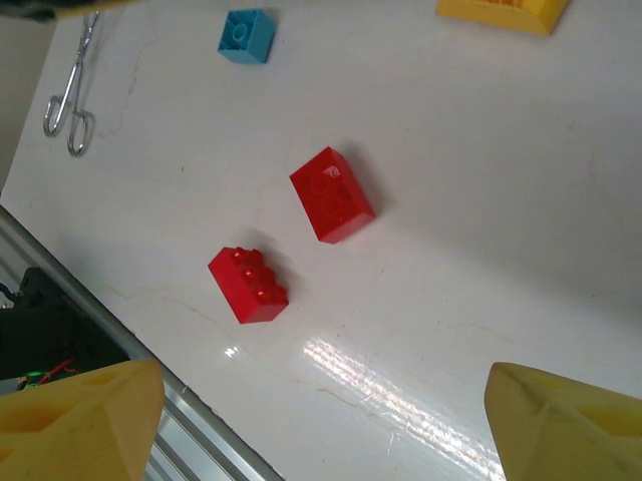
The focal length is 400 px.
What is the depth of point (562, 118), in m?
0.192
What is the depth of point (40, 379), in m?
0.360
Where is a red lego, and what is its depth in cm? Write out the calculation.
Position in the image: (337, 207)
Opposite edges: (310, 160), (350, 233)
Apparent span = √((350 - 310)² + (233 - 160)²) = 83 px
Real span ≈ 5.1 cm
Depth = focal length · real span / apparent span = 400 · 5.1 / 83 = 24.6 cm
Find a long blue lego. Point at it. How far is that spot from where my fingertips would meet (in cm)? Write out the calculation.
Where the fingertips would meet: at (324, 381), depth ≈ 9.4 cm
Long blue lego: at (248, 32), depth ≈ 28.0 cm
Forward = object depth - fingertip depth = 28.0 - 9.4 = 18.6 cm
Right of the fingertips ≈ -5.2 cm
Down from the fingertips ≈ -18.2 cm
Distance = √(forward² + right² + down²) = √(18.6² + (-5.2)² + (-18.2)²) = 26.5 cm
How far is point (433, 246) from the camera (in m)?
0.217
